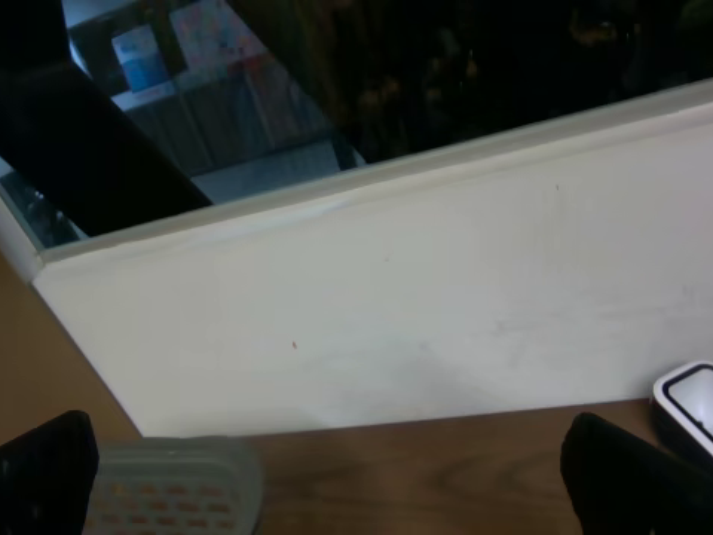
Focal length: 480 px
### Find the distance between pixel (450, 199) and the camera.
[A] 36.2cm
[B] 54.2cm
B

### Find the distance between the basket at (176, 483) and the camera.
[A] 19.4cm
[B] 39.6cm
B

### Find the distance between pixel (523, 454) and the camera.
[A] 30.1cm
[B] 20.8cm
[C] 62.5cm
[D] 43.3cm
C

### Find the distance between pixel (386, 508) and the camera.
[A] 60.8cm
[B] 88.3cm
A

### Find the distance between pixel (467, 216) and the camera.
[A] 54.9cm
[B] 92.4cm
A

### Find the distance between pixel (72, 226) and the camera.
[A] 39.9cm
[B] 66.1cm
B

